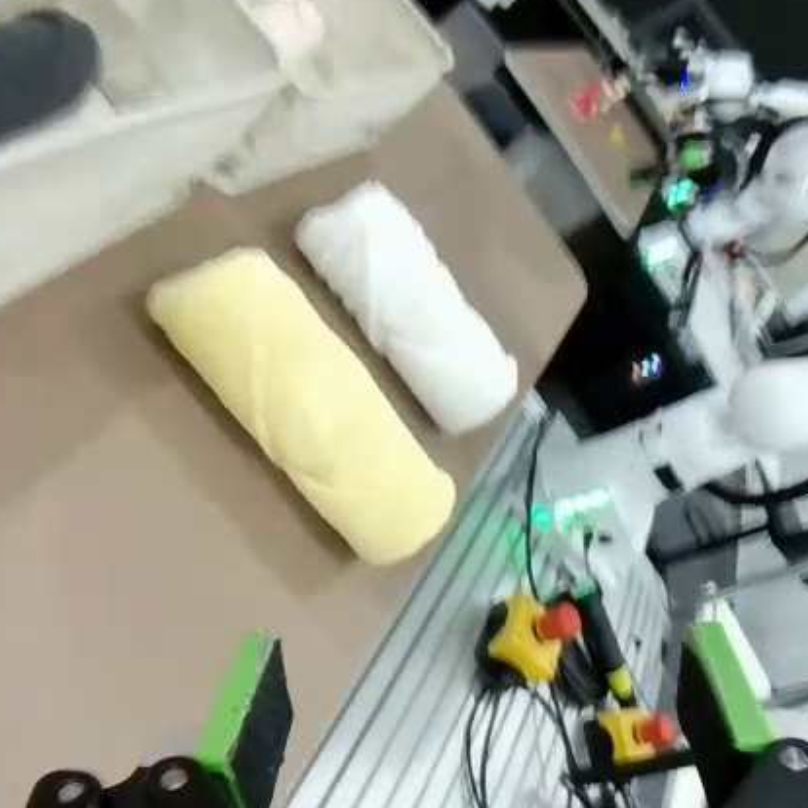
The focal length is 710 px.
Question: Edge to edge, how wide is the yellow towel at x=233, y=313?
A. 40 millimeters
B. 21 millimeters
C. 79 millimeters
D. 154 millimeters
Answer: C.

